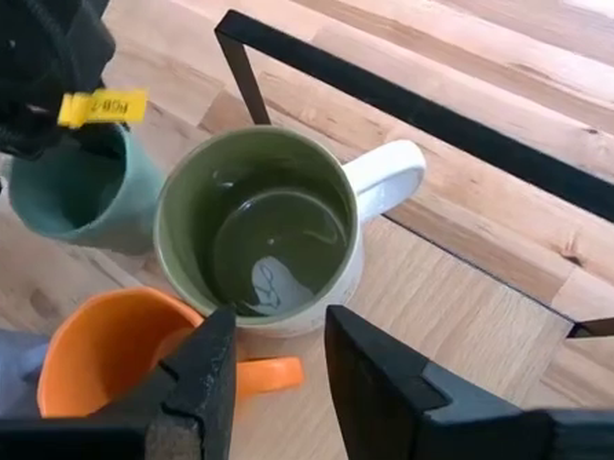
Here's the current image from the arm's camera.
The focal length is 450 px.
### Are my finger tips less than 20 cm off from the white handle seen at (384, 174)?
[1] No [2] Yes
[2]

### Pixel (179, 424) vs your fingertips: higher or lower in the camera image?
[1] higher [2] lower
[2]

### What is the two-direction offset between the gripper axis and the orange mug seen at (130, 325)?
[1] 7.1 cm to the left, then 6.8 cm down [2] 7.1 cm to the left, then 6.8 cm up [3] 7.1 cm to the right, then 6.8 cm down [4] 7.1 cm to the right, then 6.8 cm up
[1]

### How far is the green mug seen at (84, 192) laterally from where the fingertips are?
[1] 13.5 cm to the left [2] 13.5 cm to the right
[1]

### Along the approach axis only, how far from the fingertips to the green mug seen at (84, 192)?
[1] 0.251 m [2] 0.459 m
[1]

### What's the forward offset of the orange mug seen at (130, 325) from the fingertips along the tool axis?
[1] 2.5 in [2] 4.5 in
[2]

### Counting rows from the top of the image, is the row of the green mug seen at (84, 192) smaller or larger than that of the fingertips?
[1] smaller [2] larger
[1]

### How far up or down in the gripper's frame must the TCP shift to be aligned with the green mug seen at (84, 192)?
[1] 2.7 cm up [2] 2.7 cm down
[2]

